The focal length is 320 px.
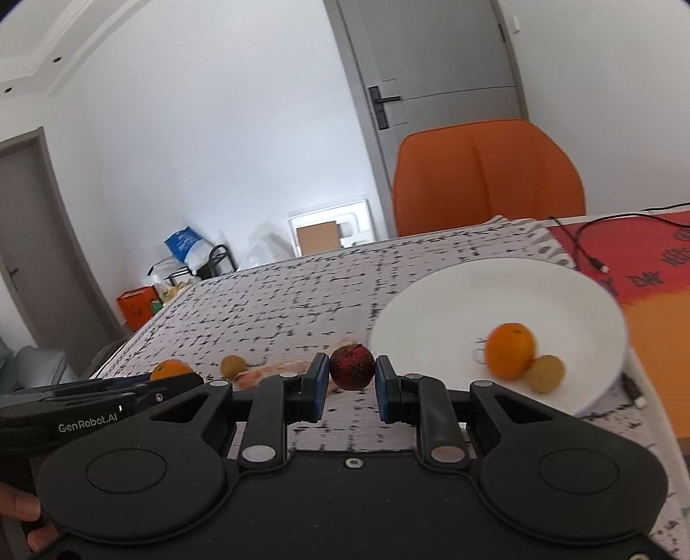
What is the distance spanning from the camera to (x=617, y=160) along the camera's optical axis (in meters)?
0.71

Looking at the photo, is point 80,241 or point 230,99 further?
point 80,241

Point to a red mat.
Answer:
(647,258)

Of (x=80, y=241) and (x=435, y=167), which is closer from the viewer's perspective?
(x=435, y=167)

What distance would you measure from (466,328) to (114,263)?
2.85m

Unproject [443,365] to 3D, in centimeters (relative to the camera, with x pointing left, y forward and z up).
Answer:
(-7.1, 24.7, -6.5)

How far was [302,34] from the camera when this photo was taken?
129.4 centimetres

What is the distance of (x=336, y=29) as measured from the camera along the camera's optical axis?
125.5 centimetres

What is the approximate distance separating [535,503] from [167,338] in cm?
50.4

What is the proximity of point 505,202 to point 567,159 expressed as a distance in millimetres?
200

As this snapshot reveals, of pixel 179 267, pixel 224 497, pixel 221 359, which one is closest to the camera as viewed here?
pixel 224 497

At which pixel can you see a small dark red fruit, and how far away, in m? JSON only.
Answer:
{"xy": [352, 366], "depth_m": 0.125}

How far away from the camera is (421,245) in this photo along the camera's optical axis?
1.564ft

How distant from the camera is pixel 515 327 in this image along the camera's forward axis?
21.0 cm

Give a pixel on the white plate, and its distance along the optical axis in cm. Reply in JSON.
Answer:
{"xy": [453, 310], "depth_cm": 29.2}

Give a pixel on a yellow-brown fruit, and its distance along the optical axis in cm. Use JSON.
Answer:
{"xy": [547, 372], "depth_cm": 18.0}

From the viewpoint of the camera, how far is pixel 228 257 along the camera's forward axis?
1961 mm

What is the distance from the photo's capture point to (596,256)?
326 mm

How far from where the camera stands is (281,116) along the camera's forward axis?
5.038 feet

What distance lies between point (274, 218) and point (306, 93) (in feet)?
2.44

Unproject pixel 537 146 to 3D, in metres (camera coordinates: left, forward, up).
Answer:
(-0.441, 0.637, 0.334)
